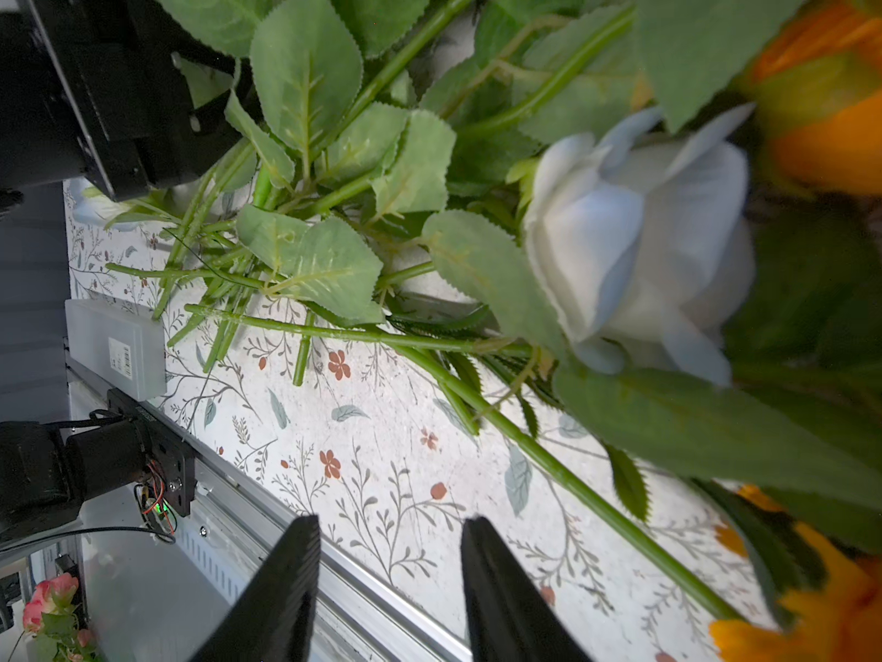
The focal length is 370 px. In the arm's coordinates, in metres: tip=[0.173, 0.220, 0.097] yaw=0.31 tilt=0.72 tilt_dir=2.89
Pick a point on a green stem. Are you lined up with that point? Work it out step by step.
Green stem: pixel (613, 31)
Spot straight below the gripper: (502, 438)
Gap right in the image: about 0.038 m
Gap up in the image: about 0.117 m
Image right, in the arm's axes = (cos(yaw), sin(yaw)) = (cos(0.31), sin(0.31)) = (0.952, 0.305)
Image up, in the arm's axes = (-sin(yaw), cos(yaw)) = (-0.305, 0.952)
Move = gap right * image right + gap up * image up = 0.038 * (0.952, 0.305) + 0.117 * (-0.305, 0.952) = (0.000, 0.123) m
Target = tip + move = (0.173, 0.220) + (0.000, 0.123) = (0.173, 0.343) m
Length of the move = sqrt(0.000^2 + 0.123^2) = 0.123 m
Lined up (within 0.02 m)? 0.123 >= 0.02, so no
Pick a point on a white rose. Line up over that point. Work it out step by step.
White rose: pixel (635, 230)
Spot straight below the gripper: (502, 438)
Gap right in the image: about 0.046 m
Gap up in the image: about 0.070 m
Image right, in the arm's axes = (cos(yaw), sin(yaw)) = (cos(0.31), sin(0.31)) = (0.952, 0.305)
Image up, in the arm's axes = (-sin(yaw), cos(yaw)) = (-0.305, 0.952)
Move = gap right * image right + gap up * image up = 0.046 * (0.952, 0.305) + 0.070 * (-0.305, 0.952) = (0.022, 0.081) m
Target = tip + move = (0.173, 0.220) + (0.022, 0.081) = (0.195, 0.301) m
Length of the move = sqrt(0.022^2 + 0.081^2) = 0.084 m
Lined up already (within 0.02 m)? 0.084 >= 0.02, so no
